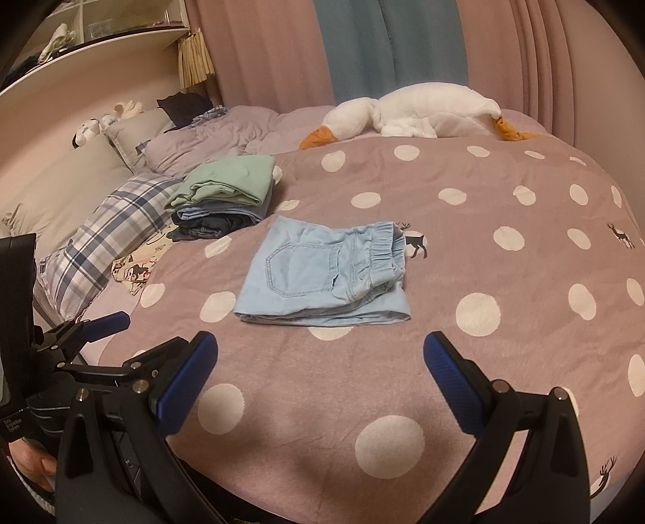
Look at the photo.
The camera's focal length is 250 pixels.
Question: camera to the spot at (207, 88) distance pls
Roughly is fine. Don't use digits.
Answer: One hundred twenty-nine centimetres.

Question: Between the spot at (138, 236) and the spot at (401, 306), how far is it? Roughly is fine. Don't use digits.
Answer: Seventy-six centimetres.

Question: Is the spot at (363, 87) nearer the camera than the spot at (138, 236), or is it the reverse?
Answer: The spot at (138, 236).

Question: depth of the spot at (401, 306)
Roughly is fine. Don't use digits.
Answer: Twenty-eight centimetres.

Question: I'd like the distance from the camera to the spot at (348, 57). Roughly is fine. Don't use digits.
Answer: Ninety-six centimetres.

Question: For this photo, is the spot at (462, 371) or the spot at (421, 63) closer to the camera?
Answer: The spot at (462, 371).

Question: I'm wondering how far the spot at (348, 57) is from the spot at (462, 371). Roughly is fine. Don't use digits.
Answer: One hundred forty-three centimetres.

